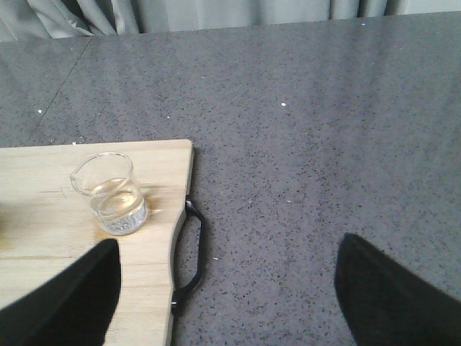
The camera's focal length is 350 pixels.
Q: Determine how far the end effector tips are from the black side handle. A rough figure will do.
A: about 18 cm
